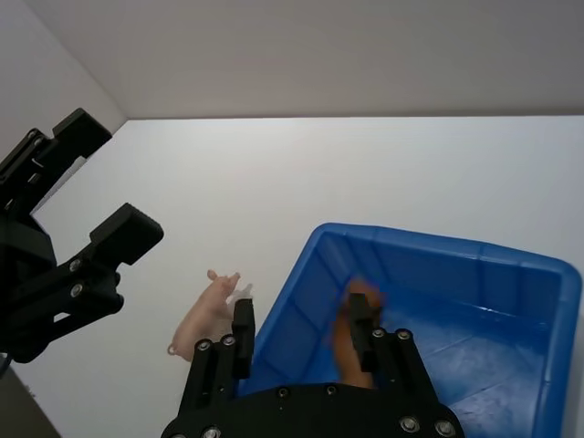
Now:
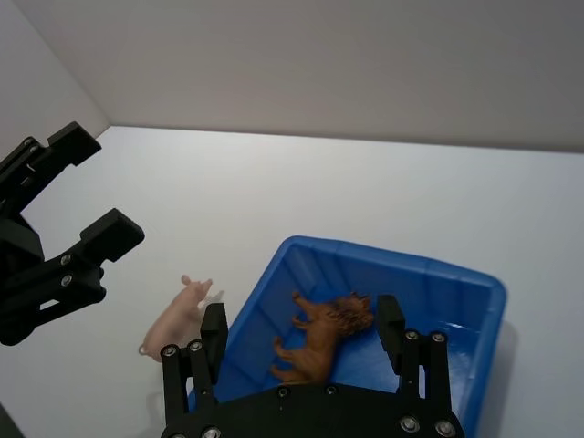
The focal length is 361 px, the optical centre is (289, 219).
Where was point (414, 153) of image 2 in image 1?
[450, 127]
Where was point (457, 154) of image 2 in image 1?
[499, 125]
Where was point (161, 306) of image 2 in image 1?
[189, 302]
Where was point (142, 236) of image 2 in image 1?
[161, 234]
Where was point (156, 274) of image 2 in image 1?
[181, 269]
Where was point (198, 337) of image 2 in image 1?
[230, 332]
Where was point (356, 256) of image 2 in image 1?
[397, 243]
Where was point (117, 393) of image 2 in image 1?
[149, 393]
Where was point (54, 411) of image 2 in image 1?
[88, 411]
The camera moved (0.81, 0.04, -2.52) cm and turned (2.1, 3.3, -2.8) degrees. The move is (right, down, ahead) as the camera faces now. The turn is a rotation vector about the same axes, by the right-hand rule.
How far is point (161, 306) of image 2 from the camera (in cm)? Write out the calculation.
Same point in image 1: (189, 302)
Lens distortion: small
With the camera's turn undone = (189, 302) rotated by (-2.1, -3.3, 2.8) degrees = (161, 312)
Parallax in y = 312 - 306 = 6 px, too small to triangulate
Estimated depth: about 42.7 cm
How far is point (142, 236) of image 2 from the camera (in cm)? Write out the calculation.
Same point in image 1: (161, 234)
Lens distortion: small
With the camera's turn undone = (161, 234) rotated by (-2.1, -3.3, 2.8) degrees = (136, 241)
Parallax in x = 136 - 142 = -6 px, too small to triangulate
Estimated depth: about 15.9 cm
